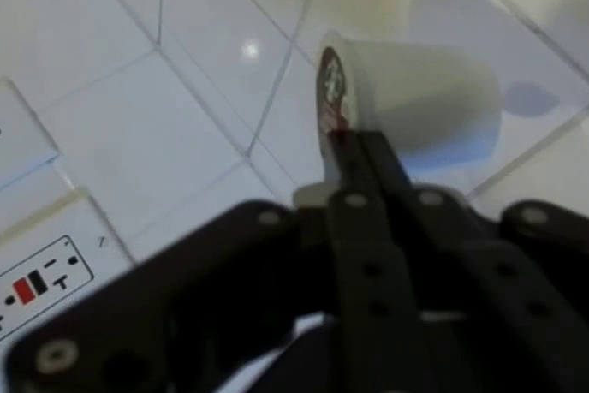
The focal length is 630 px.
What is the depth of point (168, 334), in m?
0.093
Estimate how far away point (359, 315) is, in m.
0.087
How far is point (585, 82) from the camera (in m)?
0.191
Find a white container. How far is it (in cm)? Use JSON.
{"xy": [410, 91], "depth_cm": 17.2}
